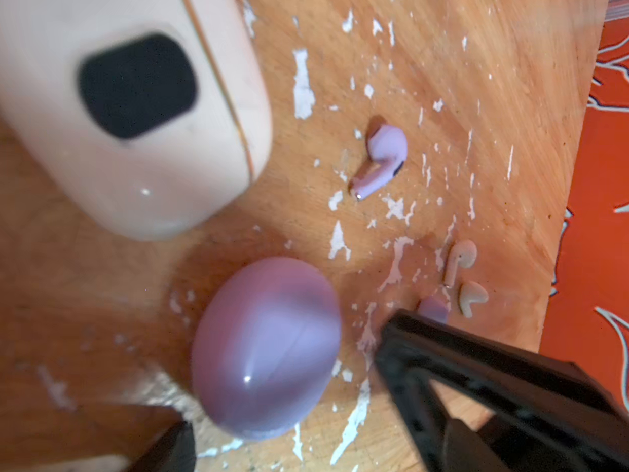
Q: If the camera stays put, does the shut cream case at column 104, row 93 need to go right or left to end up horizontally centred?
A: right
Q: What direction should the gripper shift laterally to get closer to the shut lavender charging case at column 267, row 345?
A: left
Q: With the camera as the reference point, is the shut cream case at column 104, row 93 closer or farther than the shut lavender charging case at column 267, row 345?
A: closer
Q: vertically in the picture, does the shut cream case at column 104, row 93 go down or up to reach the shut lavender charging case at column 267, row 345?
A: down
